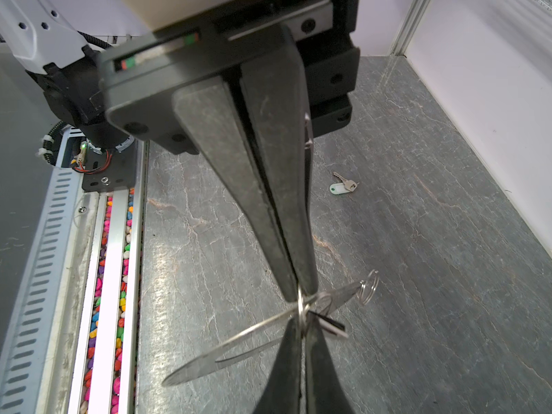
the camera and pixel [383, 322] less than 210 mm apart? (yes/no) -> No
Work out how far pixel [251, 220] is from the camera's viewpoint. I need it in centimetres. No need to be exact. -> Close to 8 cm.
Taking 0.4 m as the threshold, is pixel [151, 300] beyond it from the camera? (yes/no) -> No
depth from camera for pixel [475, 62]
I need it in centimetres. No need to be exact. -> Looks like 50 cm.
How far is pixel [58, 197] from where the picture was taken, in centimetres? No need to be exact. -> Looks like 40 cm.
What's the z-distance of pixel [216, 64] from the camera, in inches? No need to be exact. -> Roughly 3 in from the viewpoint.
